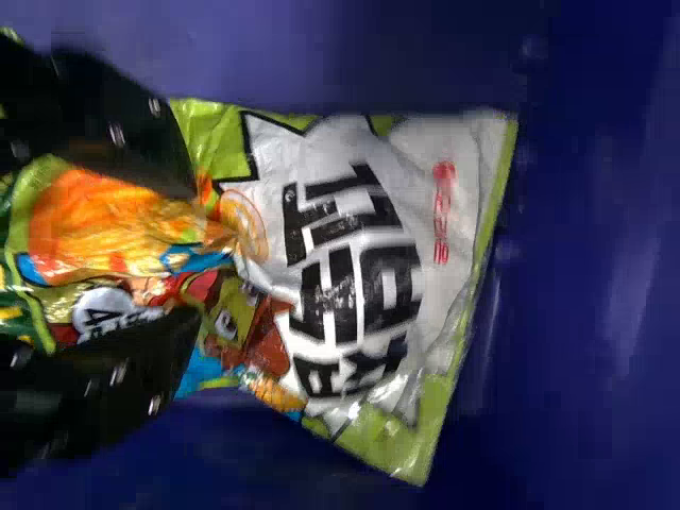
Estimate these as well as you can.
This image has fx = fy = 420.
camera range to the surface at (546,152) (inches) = 7.5
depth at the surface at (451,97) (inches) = 8.1
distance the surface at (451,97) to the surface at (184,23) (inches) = 5.1
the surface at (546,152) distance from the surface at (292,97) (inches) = 4.8
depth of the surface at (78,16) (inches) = 7.3
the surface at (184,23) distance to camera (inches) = 7.5
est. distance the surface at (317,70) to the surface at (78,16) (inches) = 4.3
